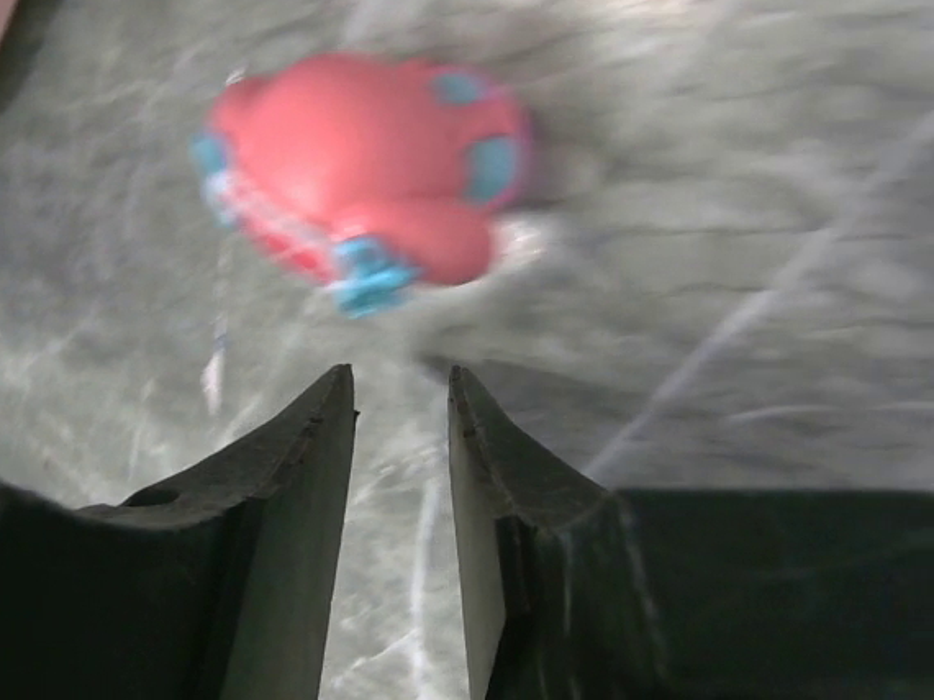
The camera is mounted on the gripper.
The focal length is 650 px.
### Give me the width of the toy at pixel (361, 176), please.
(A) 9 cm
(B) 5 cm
B

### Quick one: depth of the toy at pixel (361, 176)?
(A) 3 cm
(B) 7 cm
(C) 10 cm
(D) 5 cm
C

